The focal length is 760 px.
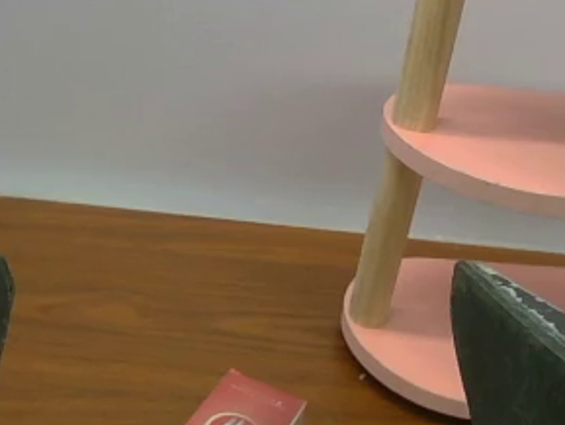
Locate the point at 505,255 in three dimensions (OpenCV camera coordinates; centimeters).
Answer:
(22.0, 4.2, 76.2)

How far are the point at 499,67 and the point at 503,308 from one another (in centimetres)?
63.8

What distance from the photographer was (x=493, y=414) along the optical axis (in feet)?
0.411

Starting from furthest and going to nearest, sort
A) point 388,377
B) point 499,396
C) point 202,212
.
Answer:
1. point 202,212
2. point 388,377
3. point 499,396

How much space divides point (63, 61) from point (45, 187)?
0.449 feet

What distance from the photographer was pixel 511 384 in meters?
0.117

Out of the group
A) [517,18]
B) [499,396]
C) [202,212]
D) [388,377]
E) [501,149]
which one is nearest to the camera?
[499,396]

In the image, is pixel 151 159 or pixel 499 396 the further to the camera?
pixel 151 159

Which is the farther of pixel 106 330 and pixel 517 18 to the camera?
pixel 517 18

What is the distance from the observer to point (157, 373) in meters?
0.554

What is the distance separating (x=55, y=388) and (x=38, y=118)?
304 millimetres

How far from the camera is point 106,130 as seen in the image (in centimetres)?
73.8

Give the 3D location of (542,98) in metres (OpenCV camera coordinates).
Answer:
(0.203, -0.089, 0.593)

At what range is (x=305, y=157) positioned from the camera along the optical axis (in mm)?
759

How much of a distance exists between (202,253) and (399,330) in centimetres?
19.9

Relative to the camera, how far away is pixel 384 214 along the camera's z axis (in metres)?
0.543

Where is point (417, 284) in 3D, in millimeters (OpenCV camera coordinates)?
(112, 60, 645)

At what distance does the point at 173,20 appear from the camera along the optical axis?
0.684 meters

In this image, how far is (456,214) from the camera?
76.7cm

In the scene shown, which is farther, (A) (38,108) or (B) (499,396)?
(A) (38,108)

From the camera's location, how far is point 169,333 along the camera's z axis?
59.2cm

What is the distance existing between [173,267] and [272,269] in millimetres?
89

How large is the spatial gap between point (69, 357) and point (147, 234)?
0.176 meters
